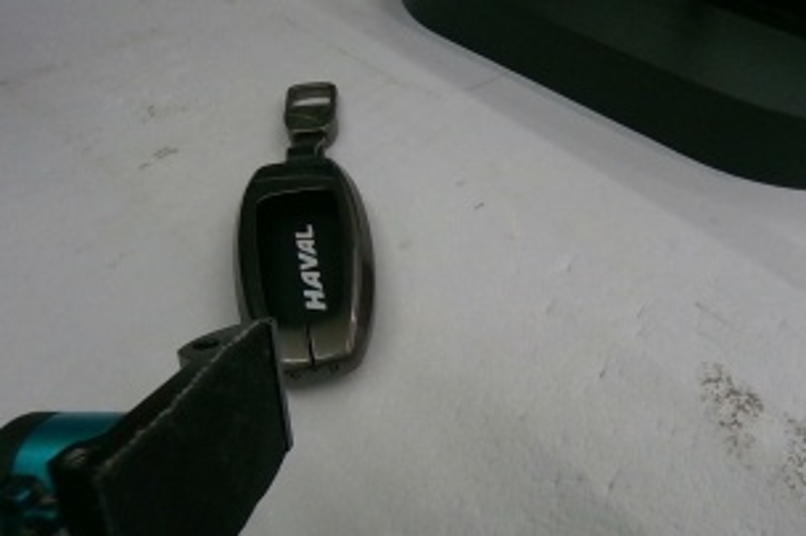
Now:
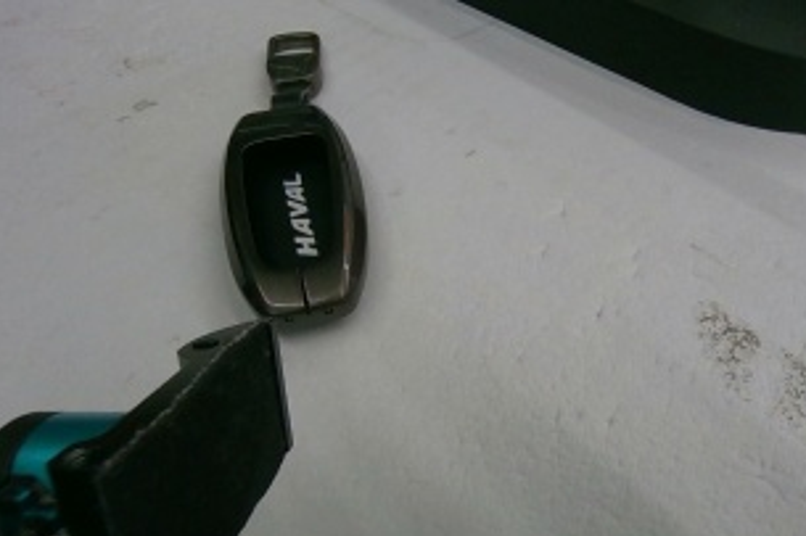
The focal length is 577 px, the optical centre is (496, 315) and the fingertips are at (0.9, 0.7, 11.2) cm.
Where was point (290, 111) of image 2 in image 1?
[304, 164]
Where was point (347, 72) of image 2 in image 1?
[362, 122]
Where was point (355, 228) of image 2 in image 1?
[363, 281]
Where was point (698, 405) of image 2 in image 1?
[700, 471]
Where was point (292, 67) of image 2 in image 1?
[309, 117]
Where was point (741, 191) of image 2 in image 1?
[746, 248]
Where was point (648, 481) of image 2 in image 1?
out of view
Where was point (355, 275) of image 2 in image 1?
[362, 330]
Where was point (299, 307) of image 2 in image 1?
[305, 363]
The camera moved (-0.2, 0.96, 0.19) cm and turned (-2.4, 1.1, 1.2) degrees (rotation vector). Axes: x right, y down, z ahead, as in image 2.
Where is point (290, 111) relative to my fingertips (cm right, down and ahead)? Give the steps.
In image 1: (304, 164)
Lens distortion: small
With the camera's turn undone = (304, 164) rotated by (2.4, -1.1, -1.2) degrees = (286, 141)
Shift in y = 141 − 111 = 30 px
Pixels from centre = 141 − 315 = -174 px
Depth = (focal length × move down − pixels from centre × move ahead) ÷ shift = (577 × 0.96 − (-174) × 0.19) ÷ 30 = (553.92 − (-33.06)) ÷ 30 = 586.98 ÷ 30 = 19.6 cm
Right of the camera = (x − centre x) × depth ÷ focal length = (290 − 496) × 19.6 ÷ 577 = -7.0 cm
Down from the camera = (y − centre y) × depth ÷ focal length = (111 − 315) × 19.6 ÷ 577 = -6.9 cm
From the fingertips = (right, down, depth) − fingertips = (-7.0, -6.9, 19.6) − (0.9, 0.7, 11.2) = (-7.9, -7.6, 8.4) cm
Between the fingers? no
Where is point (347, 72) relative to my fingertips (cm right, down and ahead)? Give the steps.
In image 1: (362, 122)
Lens distortion: small
With the camera's turn undone = (362, 122) rotated by (2.4, -1.1, -1.2) degrees = (344, 97)
Shift in y = 97 − 72 = 25 px
Pixels from centre = 97 − 315 = -218 px
Depth = (focal length × move down − pixels from centre × move ahead) ÷ shift = (577 × 0.96 − (-218) × 0.19) ÷ 25 = (553.92 − (-41.42)) ÷ 25 = 595.34 ÷ 25 = 23.8 cm
Right of the camera = (x − centre x) × depth ÷ focal length = (347 − 496) × 23.8 ÷ 577 = -6.1 cm
Down from the camera = (y − centre y) × depth ÷ focal length = (72 − 315) × 23.8 ÷ 577 = -10.0 cm
From the fingertips = (right, down, depth) − fingertips = (-6.1, -10.0, 23.8) − (0.9, 0.7, 11.2) = (-7.0, -10.7, 12.6) cm
Between the fingers? no
